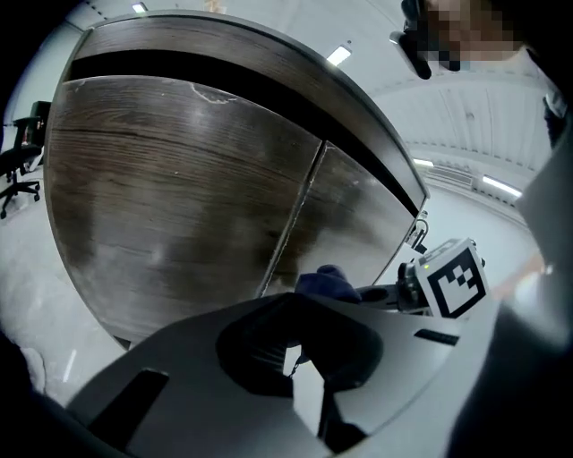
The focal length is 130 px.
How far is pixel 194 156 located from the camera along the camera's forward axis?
0.337 feet

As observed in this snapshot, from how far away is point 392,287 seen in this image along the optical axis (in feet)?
0.52

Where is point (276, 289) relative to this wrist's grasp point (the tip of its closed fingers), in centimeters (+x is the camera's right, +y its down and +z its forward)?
(-2.9, 5.3, 11.3)

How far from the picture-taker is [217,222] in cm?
13.9

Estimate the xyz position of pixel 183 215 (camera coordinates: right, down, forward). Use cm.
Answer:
(-10.9, -1.4, 12.1)

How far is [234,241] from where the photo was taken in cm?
15.6

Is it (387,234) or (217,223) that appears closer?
(217,223)

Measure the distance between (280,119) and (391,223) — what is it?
0.30 m

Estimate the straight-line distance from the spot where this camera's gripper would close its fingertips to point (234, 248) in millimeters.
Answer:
95

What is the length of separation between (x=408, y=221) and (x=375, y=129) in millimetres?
281

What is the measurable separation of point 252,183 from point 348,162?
12.9 cm

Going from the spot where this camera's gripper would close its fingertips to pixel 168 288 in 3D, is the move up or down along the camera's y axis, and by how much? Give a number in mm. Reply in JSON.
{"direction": "down", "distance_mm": 33}

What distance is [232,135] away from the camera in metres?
0.11

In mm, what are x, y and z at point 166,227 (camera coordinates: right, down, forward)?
(-132, -1, 119)

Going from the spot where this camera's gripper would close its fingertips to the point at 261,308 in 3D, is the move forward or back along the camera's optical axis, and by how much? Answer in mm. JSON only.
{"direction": "back", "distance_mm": 31}

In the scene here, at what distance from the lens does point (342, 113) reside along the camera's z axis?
0.12 metres

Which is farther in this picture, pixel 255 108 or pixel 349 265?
pixel 349 265

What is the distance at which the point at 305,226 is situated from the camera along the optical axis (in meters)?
0.18

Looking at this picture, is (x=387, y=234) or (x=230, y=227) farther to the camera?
(x=387, y=234)

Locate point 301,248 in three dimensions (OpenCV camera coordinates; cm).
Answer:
(1.9, 2.9, 20.0)

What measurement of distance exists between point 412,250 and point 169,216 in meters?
1.47

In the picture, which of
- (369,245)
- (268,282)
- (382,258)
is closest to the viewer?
(268,282)

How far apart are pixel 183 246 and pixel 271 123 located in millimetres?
165

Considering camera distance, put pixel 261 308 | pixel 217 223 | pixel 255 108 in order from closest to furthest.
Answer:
pixel 261 308, pixel 255 108, pixel 217 223

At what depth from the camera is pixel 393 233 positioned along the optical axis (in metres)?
0.29

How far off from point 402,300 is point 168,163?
27.5cm

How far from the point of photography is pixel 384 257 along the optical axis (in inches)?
12.71
